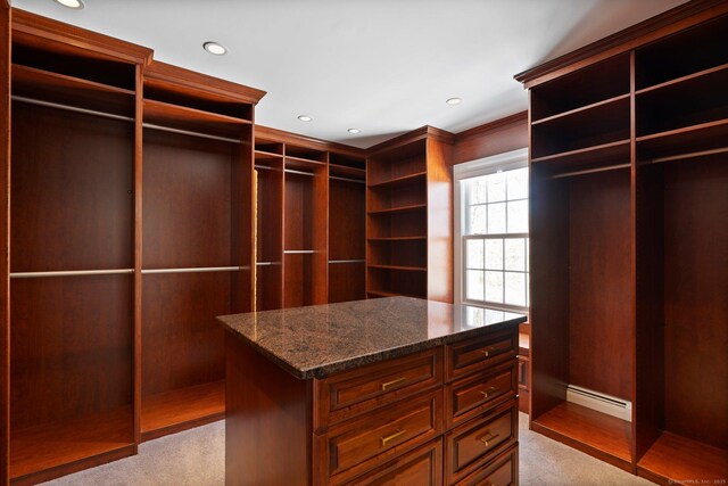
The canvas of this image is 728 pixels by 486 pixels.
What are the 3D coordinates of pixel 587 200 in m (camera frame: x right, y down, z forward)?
(1.83, -0.35, 2.88)

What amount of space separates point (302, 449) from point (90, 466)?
1987mm

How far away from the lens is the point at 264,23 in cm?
208

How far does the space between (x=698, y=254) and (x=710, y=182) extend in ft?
1.57

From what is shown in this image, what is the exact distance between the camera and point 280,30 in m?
2.15

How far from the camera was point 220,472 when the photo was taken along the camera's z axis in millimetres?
2139

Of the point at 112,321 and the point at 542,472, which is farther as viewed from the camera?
the point at 112,321

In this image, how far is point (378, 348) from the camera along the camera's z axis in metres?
1.21

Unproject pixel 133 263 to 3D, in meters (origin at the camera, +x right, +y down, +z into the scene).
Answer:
(-1.58, 0.14, 2.40)

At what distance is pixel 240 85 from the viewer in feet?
9.43

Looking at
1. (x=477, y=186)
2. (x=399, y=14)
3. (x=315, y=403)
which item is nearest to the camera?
(x=315, y=403)

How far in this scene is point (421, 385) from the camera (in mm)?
1335

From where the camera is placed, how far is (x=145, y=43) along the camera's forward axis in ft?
7.51

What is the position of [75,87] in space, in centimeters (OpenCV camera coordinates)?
(-187, -101, 228)

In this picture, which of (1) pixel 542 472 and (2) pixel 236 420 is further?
(1) pixel 542 472

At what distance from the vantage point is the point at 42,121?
2.50 meters

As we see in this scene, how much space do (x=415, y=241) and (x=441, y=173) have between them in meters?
0.99

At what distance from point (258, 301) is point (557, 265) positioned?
3.09 metres

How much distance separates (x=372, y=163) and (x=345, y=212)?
768 mm

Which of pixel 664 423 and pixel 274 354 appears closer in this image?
pixel 274 354

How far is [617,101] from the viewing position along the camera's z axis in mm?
2238

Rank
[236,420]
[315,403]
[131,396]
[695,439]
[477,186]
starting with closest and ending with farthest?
[315,403] < [236,420] < [695,439] < [131,396] < [477,186]

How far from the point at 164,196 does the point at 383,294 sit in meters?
2.71
